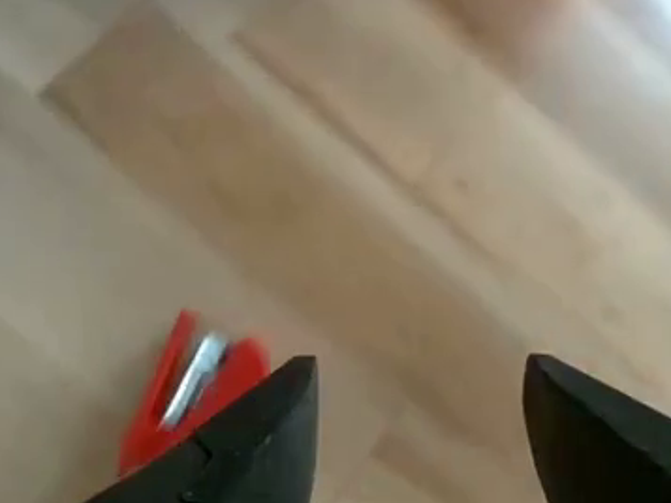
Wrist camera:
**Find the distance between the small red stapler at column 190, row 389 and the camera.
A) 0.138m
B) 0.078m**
A) 0.138m

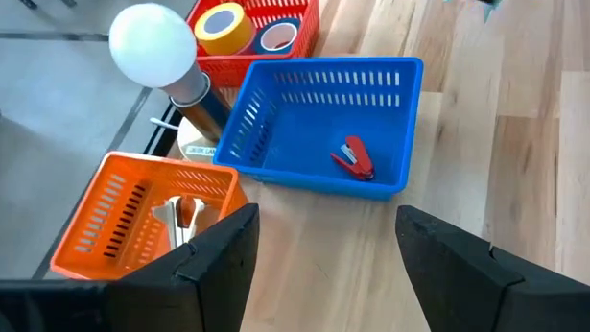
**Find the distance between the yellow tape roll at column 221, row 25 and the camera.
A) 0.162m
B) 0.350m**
B) 0.350m

